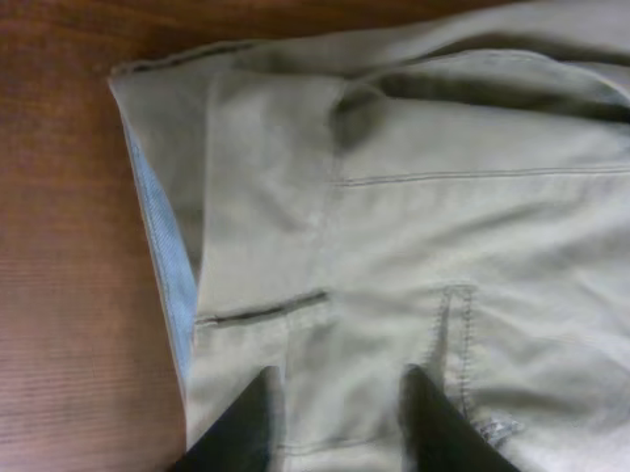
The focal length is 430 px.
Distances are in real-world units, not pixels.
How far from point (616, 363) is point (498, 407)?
8.9 centimetres

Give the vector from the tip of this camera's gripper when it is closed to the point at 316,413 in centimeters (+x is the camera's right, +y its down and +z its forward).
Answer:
(-0.5, 5.0, 10.7)

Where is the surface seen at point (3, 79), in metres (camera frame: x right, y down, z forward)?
(-0.097, -0.049, 0.140)

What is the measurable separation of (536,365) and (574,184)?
4.22 inches

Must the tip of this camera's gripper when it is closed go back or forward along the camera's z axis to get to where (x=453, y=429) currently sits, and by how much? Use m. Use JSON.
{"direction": "back", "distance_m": 0.031}

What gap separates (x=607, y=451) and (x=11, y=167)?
0.350 meters

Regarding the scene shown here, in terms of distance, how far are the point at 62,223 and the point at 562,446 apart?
0.952 ft

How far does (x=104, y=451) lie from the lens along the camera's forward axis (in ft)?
0.588

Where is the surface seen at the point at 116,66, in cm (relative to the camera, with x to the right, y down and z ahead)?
(-6.5, -5.6, 14.5)

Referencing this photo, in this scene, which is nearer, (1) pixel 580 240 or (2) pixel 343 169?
(2) pixel 343 169

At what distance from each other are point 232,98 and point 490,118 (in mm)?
126

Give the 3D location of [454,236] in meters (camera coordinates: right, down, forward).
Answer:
(0.073, 0.000, 0.218)

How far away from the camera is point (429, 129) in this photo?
0.658 ft

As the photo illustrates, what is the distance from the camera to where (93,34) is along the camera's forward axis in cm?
14.1

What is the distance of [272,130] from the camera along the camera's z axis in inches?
6.93

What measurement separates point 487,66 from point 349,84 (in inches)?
2.62

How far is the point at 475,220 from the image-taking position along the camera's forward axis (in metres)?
0.220

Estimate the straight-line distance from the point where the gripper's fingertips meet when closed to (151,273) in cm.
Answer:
10.1

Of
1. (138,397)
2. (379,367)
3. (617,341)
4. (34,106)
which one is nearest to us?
(34,106)

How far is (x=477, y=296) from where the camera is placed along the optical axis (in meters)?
0.227

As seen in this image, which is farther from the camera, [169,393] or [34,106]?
[169,393]

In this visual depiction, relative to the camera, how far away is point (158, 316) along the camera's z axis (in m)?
0.171

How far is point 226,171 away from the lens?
173 millimetres

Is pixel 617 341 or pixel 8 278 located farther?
pixel 617 341

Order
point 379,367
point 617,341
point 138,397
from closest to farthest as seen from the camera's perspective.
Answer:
point 138,397 → point 379,367 → point 617,341

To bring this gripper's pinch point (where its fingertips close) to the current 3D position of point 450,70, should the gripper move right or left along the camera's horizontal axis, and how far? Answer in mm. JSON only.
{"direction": "right", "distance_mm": 56}

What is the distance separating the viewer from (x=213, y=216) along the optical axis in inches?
6.89
